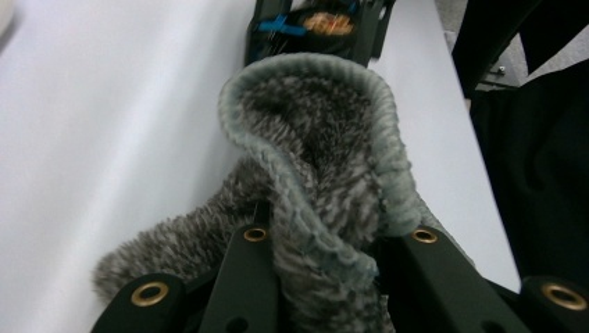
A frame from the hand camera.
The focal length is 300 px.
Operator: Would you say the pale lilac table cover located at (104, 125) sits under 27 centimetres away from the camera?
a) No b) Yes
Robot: b)
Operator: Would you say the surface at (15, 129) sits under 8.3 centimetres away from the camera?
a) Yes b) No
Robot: b)
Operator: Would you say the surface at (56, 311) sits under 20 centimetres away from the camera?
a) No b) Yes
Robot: b)
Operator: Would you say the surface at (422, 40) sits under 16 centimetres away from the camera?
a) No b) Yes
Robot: a)
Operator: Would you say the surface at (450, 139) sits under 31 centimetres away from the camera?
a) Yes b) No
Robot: a)
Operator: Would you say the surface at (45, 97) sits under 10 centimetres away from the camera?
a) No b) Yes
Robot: a)
